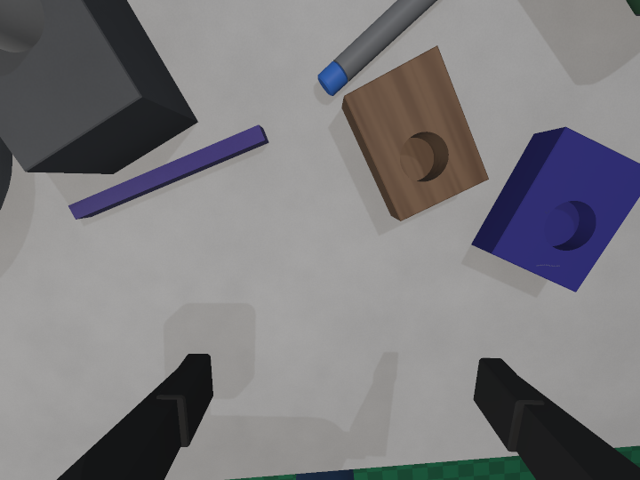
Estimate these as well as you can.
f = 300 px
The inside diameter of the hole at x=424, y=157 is 23mm.
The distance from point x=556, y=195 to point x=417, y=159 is 68mm.
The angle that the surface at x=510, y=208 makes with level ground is 90 degrees.
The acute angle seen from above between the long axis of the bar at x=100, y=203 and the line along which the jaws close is 22 degrees.
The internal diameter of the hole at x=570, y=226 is 25mm.
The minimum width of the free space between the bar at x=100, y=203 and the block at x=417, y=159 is 43mm.
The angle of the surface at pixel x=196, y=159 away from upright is 90 degrees.
